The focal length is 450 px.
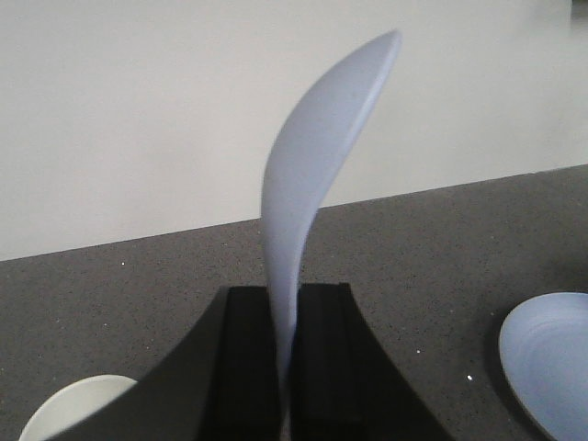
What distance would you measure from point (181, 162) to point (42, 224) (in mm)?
206

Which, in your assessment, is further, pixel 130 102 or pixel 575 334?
pixel 130 102

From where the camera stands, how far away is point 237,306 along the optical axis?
10.4cm

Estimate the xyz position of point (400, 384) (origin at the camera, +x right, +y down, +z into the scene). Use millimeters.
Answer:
(20, 31, 78)

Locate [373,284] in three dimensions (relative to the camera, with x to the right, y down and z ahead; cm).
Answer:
(11.7, 10.5, 58.9)

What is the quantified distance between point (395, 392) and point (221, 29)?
54.2cm

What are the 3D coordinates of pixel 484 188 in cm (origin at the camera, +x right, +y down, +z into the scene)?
(34.1, -2.5, 77.3)

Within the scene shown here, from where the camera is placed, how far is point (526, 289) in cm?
57.6

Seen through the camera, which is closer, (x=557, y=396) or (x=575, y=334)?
(x=557, y=396)

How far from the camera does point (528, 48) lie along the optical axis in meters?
0.68

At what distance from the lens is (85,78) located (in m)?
0.54

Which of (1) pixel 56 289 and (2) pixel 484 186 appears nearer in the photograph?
(1) pixel 56 289

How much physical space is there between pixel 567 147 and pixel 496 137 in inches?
6.22

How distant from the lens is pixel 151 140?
601mm

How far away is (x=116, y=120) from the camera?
22.67 inches

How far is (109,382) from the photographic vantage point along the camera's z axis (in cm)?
33.5

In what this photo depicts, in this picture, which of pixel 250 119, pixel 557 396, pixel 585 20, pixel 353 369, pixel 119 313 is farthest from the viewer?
pixel 585 20

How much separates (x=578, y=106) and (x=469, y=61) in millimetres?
245

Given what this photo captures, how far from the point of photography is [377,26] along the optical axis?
60.1 centimetres

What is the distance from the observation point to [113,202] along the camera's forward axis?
0.64 metres

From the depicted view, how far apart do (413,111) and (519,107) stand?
0.614 feet

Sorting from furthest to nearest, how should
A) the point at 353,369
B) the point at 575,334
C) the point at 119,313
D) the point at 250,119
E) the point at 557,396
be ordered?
1. the point at 250,119
2. the point at 119,313
3. the point at 575,334
4. the point at 557,396
5. the point at 353,369

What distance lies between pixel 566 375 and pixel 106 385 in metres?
0.43
